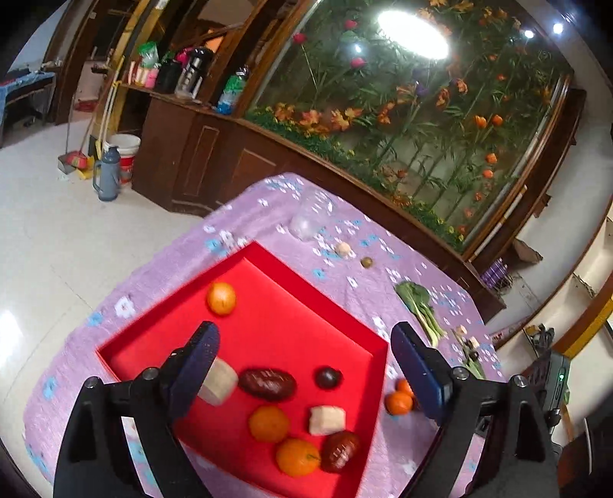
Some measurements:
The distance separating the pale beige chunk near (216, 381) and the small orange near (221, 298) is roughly 8.9 cm.
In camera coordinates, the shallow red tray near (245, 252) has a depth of 30.2 cm.
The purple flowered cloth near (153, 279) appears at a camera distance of 22.1 cm.
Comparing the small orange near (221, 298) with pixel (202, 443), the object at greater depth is the small orange near (221, 298).
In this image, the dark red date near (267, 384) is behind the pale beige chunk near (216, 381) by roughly 2.9 cm.
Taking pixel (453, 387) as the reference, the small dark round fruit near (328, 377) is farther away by 16.1 cm.
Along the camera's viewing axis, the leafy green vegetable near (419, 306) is 47.0 cm out.
